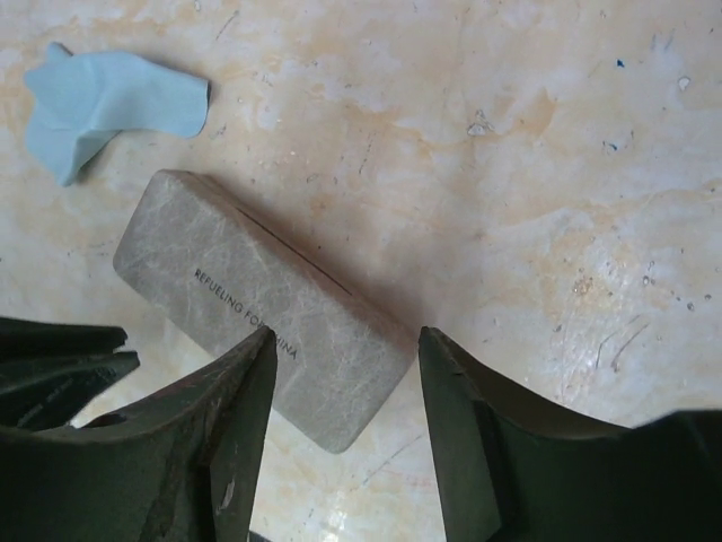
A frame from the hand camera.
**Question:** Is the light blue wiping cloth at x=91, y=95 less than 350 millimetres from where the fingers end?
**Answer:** Yes

